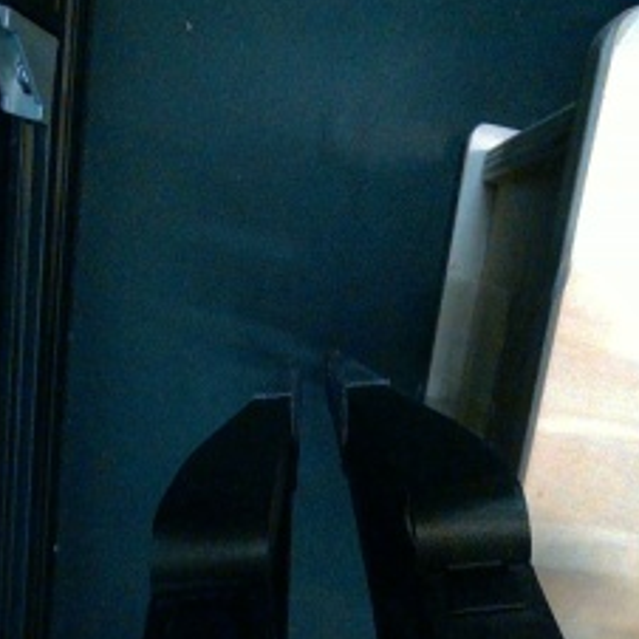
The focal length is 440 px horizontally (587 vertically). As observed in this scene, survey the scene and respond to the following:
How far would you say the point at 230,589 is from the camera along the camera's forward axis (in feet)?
0.230

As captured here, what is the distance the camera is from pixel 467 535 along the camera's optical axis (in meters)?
0.072

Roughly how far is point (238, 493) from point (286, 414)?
31mm

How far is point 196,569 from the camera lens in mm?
70

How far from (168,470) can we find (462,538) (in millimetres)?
225

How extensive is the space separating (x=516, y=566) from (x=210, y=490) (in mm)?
52

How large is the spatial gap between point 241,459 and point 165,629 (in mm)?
26

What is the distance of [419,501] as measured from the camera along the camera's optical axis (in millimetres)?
74

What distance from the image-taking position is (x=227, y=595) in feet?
0.229

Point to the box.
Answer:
[524,255]

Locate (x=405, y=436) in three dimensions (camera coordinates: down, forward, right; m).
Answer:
(0.018, 0.091, 0.017)

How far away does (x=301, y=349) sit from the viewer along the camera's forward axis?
24.7 cm

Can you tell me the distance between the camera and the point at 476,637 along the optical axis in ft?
0.216

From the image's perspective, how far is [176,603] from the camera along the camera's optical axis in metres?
0.069

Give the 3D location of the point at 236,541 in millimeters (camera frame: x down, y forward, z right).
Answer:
(26, 70, -13)
